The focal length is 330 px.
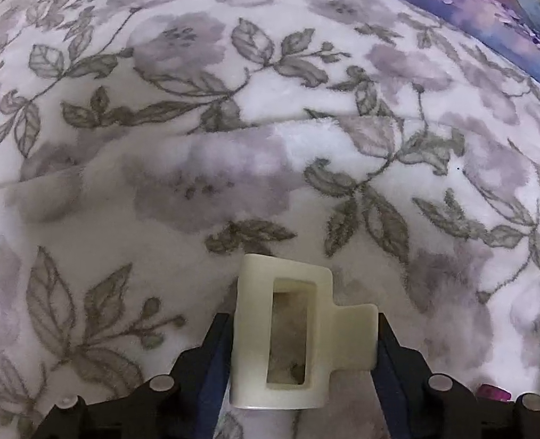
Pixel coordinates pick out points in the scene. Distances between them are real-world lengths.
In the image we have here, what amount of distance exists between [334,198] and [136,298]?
3.91 inches

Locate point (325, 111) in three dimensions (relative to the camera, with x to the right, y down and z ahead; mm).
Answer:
(29, -59, 169)

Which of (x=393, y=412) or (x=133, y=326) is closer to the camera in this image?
(x=393, y=412)

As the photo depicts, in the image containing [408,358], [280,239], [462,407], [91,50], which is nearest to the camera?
[462,407]

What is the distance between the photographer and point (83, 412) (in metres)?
0.061

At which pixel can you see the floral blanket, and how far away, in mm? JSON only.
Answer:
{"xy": [192, 112], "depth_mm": 161}

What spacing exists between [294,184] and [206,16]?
144 mm

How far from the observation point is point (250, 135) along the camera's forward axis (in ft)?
0.471

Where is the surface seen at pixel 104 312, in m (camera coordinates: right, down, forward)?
(-0.071, 0.038, 0.122)

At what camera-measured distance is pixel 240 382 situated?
0.091m

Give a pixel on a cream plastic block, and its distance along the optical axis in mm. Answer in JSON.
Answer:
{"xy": [293, 335], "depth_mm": 124}

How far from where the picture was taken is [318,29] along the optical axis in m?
0.199

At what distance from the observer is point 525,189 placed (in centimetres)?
16.6

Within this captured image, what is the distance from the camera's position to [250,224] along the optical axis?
14.3 centimetres

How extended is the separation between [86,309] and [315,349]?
0.316 ft

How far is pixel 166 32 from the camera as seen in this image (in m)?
0.184

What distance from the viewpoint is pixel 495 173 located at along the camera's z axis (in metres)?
0.166

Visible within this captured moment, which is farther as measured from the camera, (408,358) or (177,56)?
(177,56)

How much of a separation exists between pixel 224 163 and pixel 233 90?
52mm
